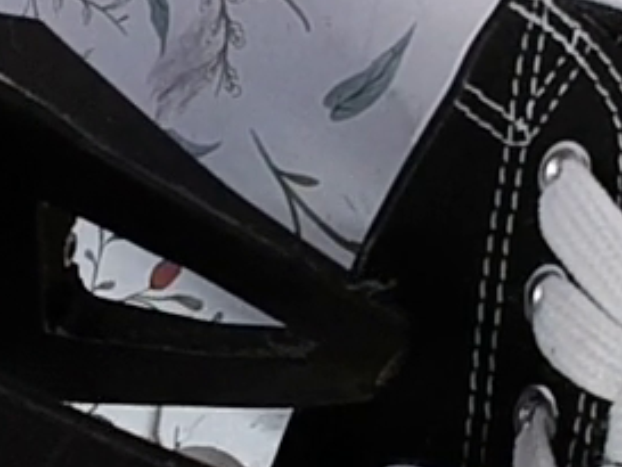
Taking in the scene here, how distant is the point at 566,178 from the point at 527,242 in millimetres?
11

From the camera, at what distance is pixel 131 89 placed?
0.21 m

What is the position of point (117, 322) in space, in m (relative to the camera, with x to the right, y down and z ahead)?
(-0.033, 0.015, 0.128)

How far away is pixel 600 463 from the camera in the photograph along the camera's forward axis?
0.08 m

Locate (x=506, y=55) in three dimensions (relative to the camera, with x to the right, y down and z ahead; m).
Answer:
(0.029, -0.027, 0.113)

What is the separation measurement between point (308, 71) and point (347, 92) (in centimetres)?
1.4

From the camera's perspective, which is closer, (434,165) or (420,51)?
(434,165)

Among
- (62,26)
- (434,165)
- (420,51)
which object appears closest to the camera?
(434,165)

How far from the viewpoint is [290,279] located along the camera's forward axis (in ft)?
0.35

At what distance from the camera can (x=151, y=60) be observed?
8.40 inches

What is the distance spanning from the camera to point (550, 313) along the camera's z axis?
0.317ft

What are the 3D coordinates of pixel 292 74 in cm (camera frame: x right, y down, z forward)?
(-0.5, -3.7, 18.1)

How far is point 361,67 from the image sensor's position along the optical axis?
0.17 m

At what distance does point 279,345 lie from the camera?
118 millimetres

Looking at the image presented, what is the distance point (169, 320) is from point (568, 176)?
68 mm

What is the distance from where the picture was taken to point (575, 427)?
89 mm

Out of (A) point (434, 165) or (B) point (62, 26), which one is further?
(B) point (62, 26)

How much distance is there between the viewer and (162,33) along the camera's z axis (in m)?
0.21

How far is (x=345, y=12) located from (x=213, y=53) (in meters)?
0.04

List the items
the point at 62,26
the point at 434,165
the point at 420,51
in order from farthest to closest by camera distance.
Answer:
the point at 62,26, the point at 420,51, the point at 434,165

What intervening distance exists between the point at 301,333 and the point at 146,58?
0.424ft

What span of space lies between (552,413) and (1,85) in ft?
0.28
